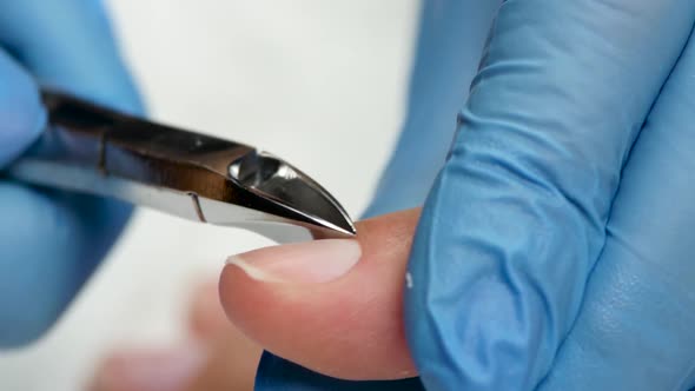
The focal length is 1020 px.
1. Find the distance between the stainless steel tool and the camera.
3.7 in.
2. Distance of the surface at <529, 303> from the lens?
3.4 in.
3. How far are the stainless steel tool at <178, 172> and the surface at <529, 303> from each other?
1.3 in.
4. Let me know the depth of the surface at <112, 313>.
4.9 in.
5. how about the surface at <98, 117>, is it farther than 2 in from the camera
Yes.
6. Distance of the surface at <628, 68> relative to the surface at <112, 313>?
2.7 in.
